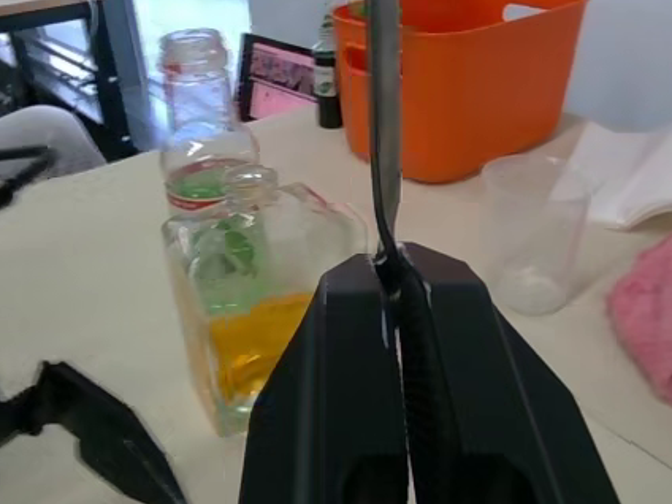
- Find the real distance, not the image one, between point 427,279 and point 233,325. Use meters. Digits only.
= 0.263
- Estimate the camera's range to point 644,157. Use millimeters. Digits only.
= 571
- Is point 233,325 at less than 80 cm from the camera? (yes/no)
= yes
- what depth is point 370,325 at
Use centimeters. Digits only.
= 7.1
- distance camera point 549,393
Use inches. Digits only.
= 2.6
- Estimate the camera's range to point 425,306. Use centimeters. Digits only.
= 7.4
